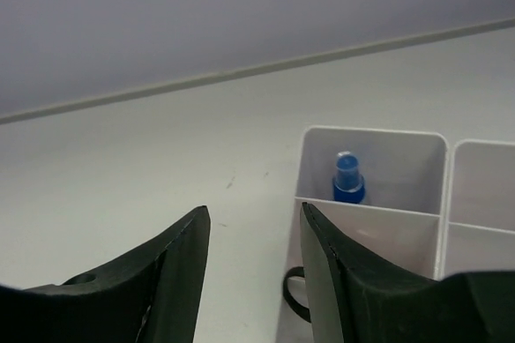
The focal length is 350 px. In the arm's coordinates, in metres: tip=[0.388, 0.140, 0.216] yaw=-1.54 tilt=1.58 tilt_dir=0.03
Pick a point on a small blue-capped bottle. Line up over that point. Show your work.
Small blue-capped bottle: pixel (349, 190)
Where the gripper would land: (302, 302)
Error right in the image ≈ 0.043 m
Error up in the image ≈ 0.063 m
Image right, in the arm's axes = (cos(yaw), sin(yaw)) = (cos(-1.54), sin(-1.54)) = (0.031, -1.000)
Image up, in the arm's axes = (-sin(yaw), cos(yaw)) = (1.000, 0.031)
Move = error right * image right + error up * image up = 0.043 * (0.031, -1.000) + 0.063 * (1.000, 0.031) = (0.064, -0.041) m
Target = tip + move = (0.388, 0.140) + (0.064, -0.041) = (0.452, 0.099) m
Length of the move = sqrt(0.064^2 + (-0.041)^2) = 0.076 m
Lined up already (within 0.02 m)? 0.076 >= 0.02, so no
